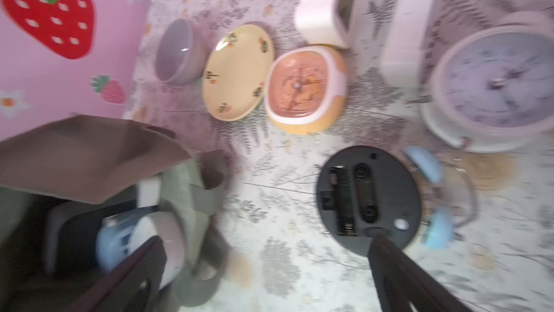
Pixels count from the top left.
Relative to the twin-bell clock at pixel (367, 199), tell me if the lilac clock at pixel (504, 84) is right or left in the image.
Right.

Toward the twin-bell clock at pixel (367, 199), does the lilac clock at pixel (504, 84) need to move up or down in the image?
Down.

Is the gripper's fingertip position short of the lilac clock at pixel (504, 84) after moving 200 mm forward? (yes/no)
No.

